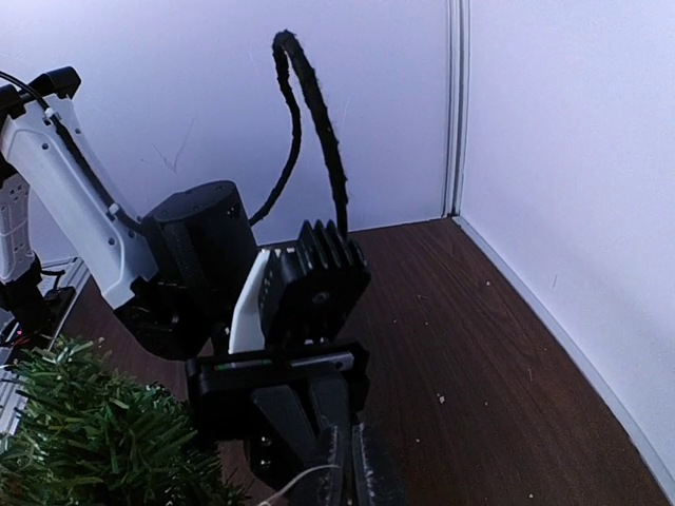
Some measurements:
1. Can you tell how far point 288,424 is from the camera (millimeters)? No need to be exact.
roughly 142 mm
2. Looking at this photo, what's the depth of point 365,209 (millimeters)? No need to be exact.
roughly 687 mm
3. camera to point 451,413 distance pls
(in millimeters) No need to be exact.
roughly 324 mm
4. what is distance between point 164,74 and point 365,209
(in millimeters) No need to be exact.
roughly 445 mm
5. How long would a straight line from point 505,51 to point 373,405 be (millimeters)? No need to be exact.
roughly 511 mm
6. Assess if point 505,51 is at a larger distance from the camera than point 373,405.
yep
7. Please report the distance between the lens and point 164,74. (in millimeters) No need to be exact.
roughly 489 mm
